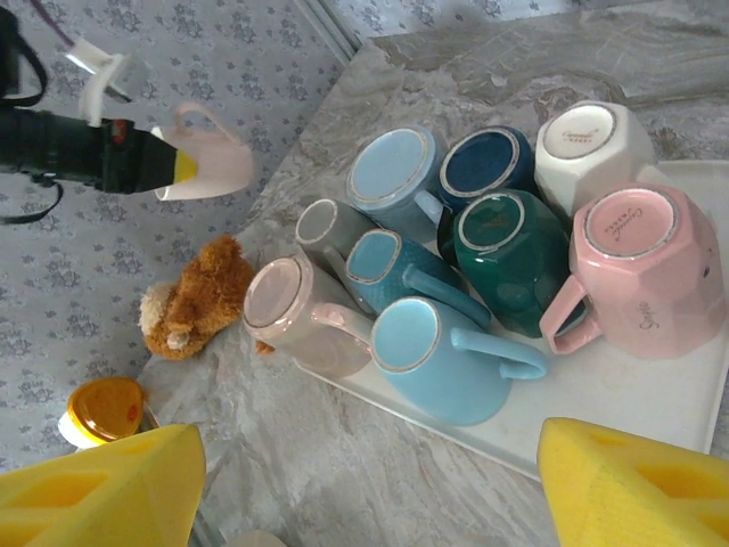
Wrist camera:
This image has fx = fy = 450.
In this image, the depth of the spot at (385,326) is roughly 32.4 centimetres.
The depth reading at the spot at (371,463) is 39.8 centimetres.
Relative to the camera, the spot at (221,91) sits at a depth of 70.6 centimetres.
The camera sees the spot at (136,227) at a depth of 68.0 centimetres.
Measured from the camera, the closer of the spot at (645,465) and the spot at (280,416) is the spot at (645,465).
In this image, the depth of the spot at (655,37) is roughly 43.5 centimetres.
